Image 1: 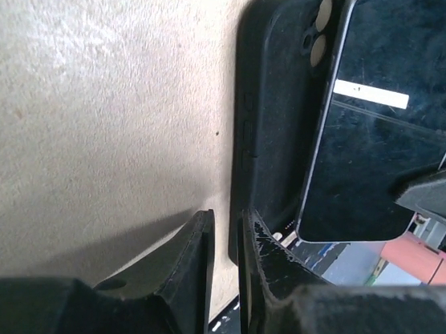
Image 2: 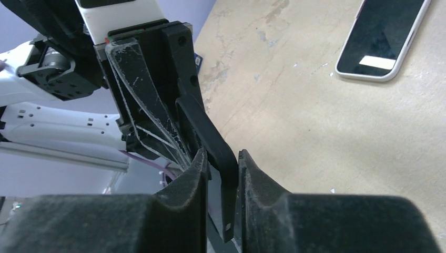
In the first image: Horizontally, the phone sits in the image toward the right.
